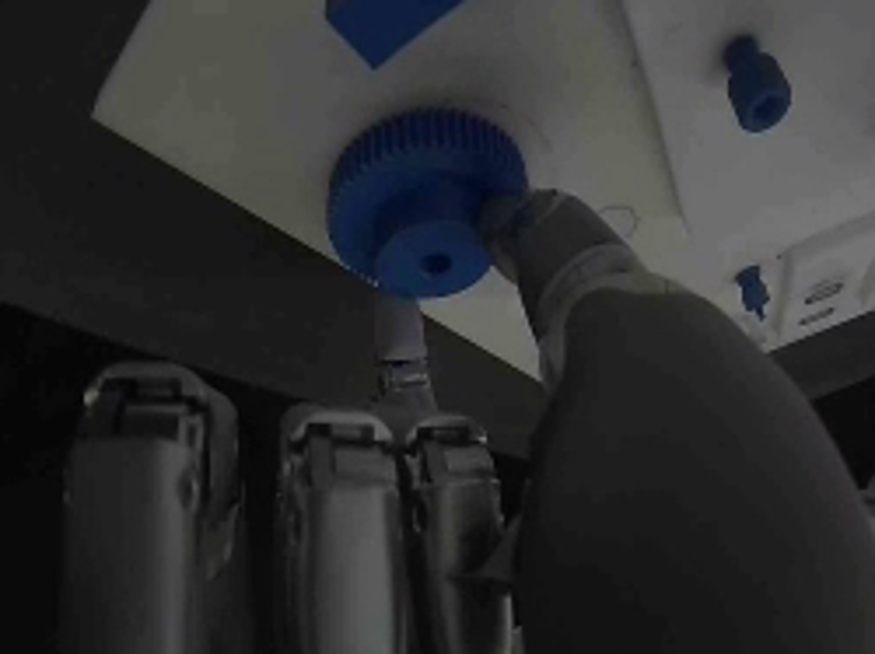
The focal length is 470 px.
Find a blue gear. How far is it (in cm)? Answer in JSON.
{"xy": [407, 197], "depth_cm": 11.5}
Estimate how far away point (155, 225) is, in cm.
12.6
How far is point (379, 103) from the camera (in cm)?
10.7
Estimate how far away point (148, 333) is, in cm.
17.5
